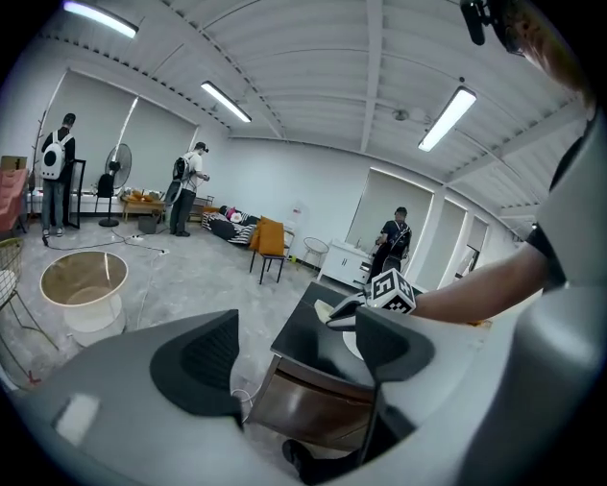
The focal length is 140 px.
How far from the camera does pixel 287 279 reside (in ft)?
7.89

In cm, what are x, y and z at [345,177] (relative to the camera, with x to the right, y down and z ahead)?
(95.3, -149.7, 306.2)

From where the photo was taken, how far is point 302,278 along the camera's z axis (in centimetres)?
264.2

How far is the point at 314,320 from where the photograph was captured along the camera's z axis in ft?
1.58

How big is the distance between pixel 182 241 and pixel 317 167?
10.680 ft

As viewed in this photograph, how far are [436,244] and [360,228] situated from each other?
185.3 centimetres

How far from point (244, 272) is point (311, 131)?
3279 mm

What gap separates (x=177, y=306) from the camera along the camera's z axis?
1008mm

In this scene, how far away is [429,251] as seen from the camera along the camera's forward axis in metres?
2.69

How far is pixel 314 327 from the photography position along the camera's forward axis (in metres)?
0.45

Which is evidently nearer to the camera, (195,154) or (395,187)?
(195,154)

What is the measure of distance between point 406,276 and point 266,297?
304.4 cm

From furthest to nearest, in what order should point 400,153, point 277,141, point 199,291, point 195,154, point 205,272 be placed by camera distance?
1. point 277,141
2. point 400,153
3. point 195,154
4. point 205,272
5. point 199,291

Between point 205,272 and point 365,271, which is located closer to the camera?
point 205,272

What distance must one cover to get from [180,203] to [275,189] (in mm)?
2161

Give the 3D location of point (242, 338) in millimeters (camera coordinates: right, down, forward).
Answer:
(-507, 804, 1035)

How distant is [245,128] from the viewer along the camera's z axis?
11.070 ft

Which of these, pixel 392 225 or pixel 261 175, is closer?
pixel 392 225

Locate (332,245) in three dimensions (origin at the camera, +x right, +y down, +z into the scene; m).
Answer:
(0.552, 0.046, 2.703)

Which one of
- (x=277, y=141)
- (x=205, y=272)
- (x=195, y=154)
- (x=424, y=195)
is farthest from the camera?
(x=277, y=141)

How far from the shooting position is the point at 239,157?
3.67 meters

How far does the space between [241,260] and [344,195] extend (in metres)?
2.54

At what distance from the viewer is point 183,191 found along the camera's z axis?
214.0 centimetres
